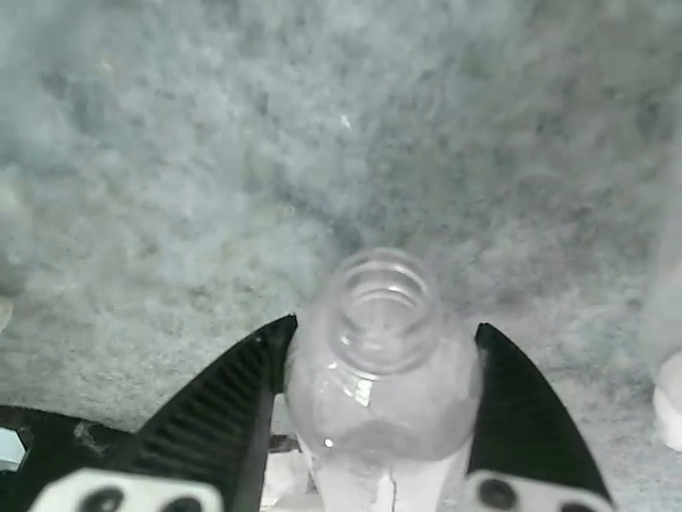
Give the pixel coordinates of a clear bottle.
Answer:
(380, 368)

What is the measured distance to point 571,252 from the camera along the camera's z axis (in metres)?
0.12

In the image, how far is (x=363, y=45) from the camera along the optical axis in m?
0.09

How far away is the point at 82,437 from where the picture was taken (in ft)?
0.70

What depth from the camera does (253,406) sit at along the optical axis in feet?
0.32

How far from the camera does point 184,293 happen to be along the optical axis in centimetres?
14.8

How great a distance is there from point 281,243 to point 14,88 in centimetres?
6.8

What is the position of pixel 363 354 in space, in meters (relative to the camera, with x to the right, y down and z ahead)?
(0.003, 0.021, 0.105)

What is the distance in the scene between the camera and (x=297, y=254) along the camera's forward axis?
0.13 metres

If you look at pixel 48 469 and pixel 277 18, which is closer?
pixel 277 18

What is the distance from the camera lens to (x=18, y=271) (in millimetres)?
144

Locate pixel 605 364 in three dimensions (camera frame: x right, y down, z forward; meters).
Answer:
(0.083, 0.035, 0.158)

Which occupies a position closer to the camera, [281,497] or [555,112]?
[555,112]

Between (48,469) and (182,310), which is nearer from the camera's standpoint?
(182,310)

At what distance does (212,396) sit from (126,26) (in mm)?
74

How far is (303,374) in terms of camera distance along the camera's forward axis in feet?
0.36

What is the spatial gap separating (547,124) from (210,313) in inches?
4.36
